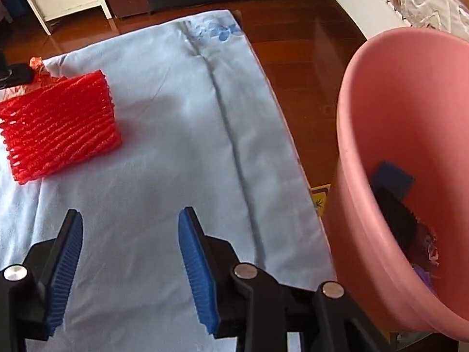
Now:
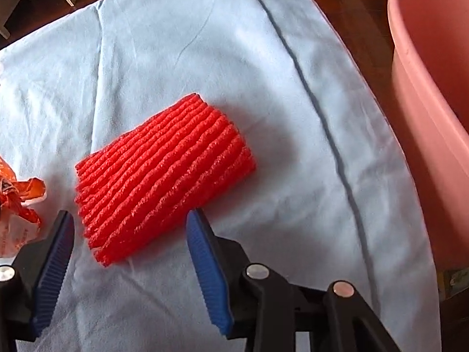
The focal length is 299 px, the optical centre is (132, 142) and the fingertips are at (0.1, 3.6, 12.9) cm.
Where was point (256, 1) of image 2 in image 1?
[208, 76]
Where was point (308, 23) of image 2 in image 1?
[256, 103]
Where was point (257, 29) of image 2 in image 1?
[203, 106]
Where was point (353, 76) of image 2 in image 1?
[290, 166]
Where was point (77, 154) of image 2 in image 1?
[24, 212]
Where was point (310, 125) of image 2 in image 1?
[237, 213]
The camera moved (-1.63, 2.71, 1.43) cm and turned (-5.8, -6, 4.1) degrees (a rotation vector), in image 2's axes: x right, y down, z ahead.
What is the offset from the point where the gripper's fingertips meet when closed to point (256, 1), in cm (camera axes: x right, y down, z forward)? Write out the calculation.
Same point in image 1: (208, 76)
Lens distortion: too large to triangulate
Depth ≈ 18.4 cm
Right of the camera ≈ 8.9 cm
Down from the camera ≈ -10.1 cm
Offset = (right, down, depth) − fingertips = (8.9, -10.1, 18.4) − (0.1, 3.6, 12.9) = (8.8, -13.7, 5.5) cm
Between the fingers? no
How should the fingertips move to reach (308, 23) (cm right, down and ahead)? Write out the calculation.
Same point in image 1: (256, 103)
Lens distortion: too large to triangulate
Depth ≈ 15.9 cm
Right of the camera ≈ 11.5 cm
Down from the camera ≈ -7.8 cm
Offset = (right, down, depth) − fingertips = (11.5, -7.8, 15.9) − (0.1, 3.6, 12.9) = (11.4, -11.4, 3.0) cm
Between the fingers? no
